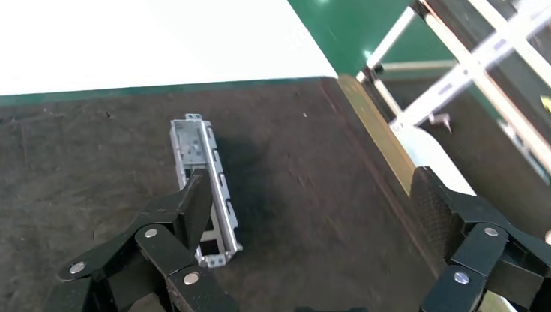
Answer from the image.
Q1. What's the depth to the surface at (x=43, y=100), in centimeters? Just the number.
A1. 28.4

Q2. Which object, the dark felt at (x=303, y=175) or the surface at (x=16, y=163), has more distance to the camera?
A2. dark felt at (x=303, y=175)

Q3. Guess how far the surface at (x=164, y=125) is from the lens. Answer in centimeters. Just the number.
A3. 31.3

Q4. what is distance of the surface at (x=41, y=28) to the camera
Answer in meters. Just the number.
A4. 0.335

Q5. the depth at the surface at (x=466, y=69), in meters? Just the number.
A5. 0.458

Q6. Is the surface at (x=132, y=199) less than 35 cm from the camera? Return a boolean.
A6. true

